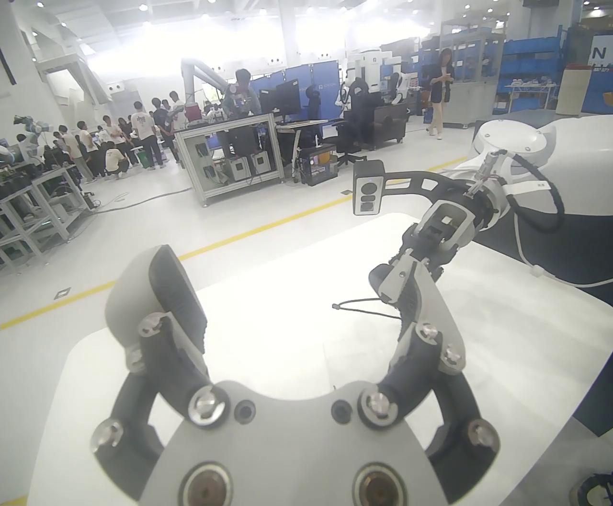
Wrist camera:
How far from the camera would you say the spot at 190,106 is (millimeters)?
2894 millimeters

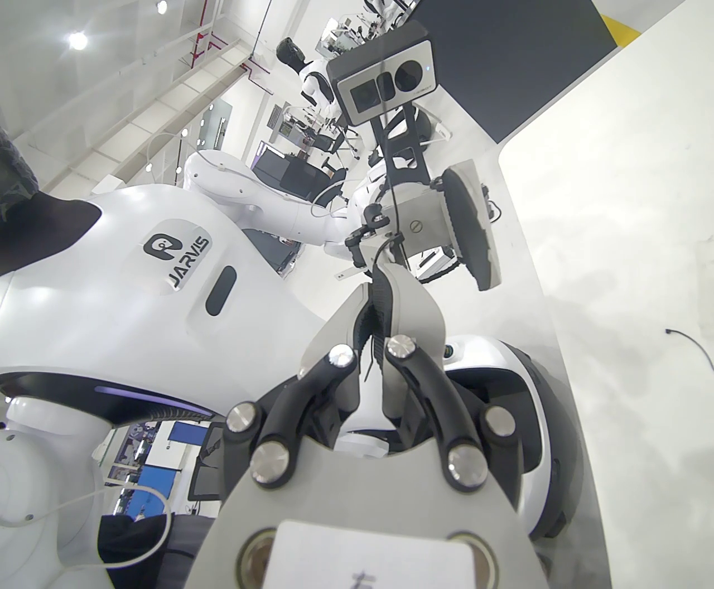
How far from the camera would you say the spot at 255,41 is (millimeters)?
5294 millimeters

